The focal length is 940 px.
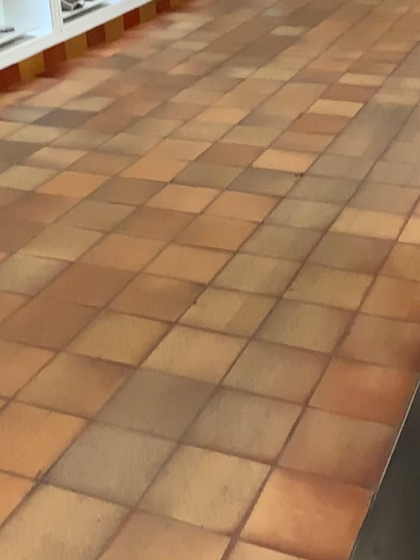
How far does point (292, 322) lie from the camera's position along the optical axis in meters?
2.87

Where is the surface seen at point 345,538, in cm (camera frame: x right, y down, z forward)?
(29, 55, 208)

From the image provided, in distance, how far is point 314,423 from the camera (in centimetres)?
243

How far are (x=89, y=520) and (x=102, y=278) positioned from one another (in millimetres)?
1145

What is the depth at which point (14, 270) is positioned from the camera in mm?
3250

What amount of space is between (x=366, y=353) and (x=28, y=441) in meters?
0.97

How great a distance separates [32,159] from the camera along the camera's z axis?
4186 millimetres

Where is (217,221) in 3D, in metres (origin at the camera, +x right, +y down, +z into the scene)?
(0.03, -0.22, 3.52)

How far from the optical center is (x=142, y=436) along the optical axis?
2.41 metres

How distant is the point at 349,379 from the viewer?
2595 millimetres

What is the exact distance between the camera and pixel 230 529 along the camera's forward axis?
2.12 meters

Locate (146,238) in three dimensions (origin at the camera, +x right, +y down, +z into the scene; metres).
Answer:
(-0.23, -0.15, 3.41)

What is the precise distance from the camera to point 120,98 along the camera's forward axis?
489 cm

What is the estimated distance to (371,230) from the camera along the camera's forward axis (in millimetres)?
3396
